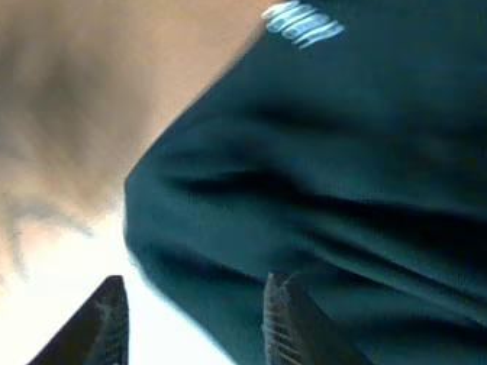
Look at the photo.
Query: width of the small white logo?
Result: approximately 0.022 meters
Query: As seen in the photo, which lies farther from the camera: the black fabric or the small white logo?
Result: the small white logo
